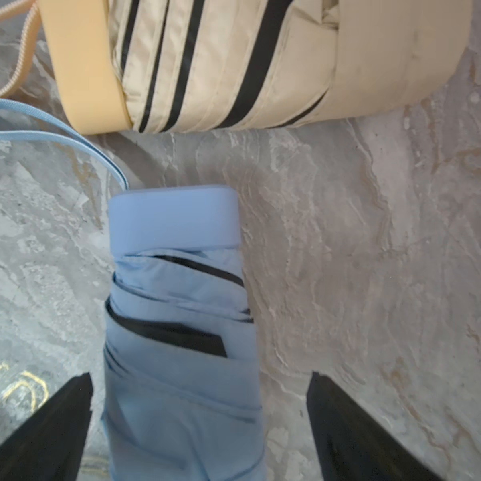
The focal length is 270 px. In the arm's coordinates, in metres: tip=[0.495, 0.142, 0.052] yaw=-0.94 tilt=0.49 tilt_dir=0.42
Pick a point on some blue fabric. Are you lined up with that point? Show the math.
Blue fabric: pixel (165, 425)
Spot straight below the gripper: (195, 349)
Offset right in the image ≈ -0.014 m
Offset up in the image ≈ -0.009 m
Image right, in the arm's axes = (cos(yaw), sin(yaw)) = (cos(-0.94), sin(-0.94)) = (0.590, -0.808)
Image up, in the arm's axes = (-sin(yaw), cos(yaw)) = (0.808, 0.590)
Move = offset right * image right + offset up * image up = -0.014 * (0.590, -0.808) + (-0.009) * (0.808, 0.590) = (-0.016, 0.006) m
New position = tip + move = (0.495, 0.142) + (-0.016, 0.006) = (0.479, 0.148) m
Length of the move = sqrt((-0.016)^2 + 0.006^2) = 0.017 m
Lined up (within 0.02 m)? 0.017 < 0.02, so yes
